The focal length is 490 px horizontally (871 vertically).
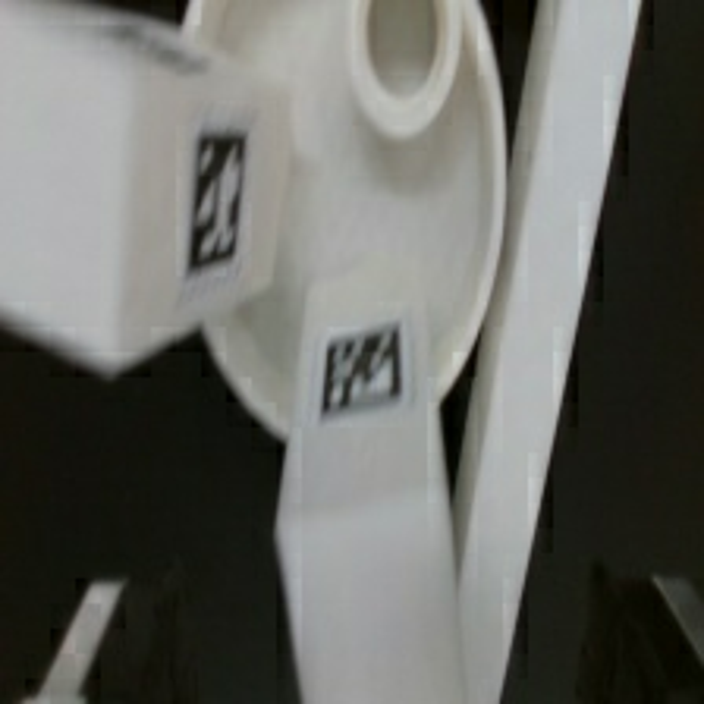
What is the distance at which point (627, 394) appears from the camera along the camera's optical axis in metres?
0.181

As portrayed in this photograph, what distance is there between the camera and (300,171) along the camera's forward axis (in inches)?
6.66

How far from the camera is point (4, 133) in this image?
0.091 metres

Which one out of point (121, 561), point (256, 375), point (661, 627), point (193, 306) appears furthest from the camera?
point (121, 561)

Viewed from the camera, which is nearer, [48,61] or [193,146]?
[48,61]

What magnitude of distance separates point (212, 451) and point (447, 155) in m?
0.113

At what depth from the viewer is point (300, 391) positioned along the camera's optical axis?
0.126m

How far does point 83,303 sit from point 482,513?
119 millimetres

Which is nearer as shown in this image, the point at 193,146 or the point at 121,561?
the point at 193,146

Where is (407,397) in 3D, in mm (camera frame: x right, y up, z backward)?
(11, -7, -114)

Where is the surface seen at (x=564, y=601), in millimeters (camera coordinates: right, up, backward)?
(82, -57, -197)

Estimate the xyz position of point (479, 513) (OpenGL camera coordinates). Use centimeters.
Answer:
(4.0, -3.0, -16.1)

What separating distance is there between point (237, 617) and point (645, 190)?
0.182 metres

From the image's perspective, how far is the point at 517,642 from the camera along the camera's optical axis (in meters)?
0.203

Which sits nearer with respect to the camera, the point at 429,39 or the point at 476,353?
the point at 429,39

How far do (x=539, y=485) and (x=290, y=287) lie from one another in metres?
0.091

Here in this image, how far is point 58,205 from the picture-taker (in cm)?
9.2

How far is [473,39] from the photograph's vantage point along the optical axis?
0.458ft

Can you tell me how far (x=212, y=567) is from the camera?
211 millimetres

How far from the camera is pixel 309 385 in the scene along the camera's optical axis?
0.126m

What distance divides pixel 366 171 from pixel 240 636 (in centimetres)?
12.6

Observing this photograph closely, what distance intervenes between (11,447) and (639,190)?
251mm

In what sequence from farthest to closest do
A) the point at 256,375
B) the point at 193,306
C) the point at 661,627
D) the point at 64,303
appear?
the point at 256,375 → the point at 193,306 → the point at 64,303 → the point at 661,627
